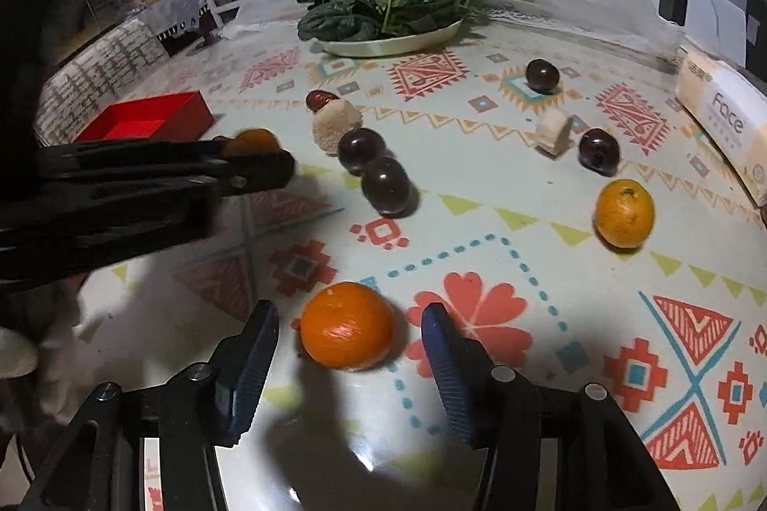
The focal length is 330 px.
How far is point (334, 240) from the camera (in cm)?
16.7
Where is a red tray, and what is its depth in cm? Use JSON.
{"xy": [178, 116], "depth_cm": 24.9}
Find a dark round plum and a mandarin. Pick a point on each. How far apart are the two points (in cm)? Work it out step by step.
Dark round plum: at (387, 187), depth: about 15.5 cm
Mandarin: at (348, 323), depth: about 10.9 cm
Gap across the image: about 5.4 cm
Depth gap = 15.5 - 10.9 = 4.6 cm
Distance = sqrt(gap across the image^2 + depth gap^2) = sqrt(5.4^2 + 4.6^2) = 7.1 cm
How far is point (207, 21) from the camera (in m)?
1.371
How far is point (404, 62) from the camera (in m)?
0.278
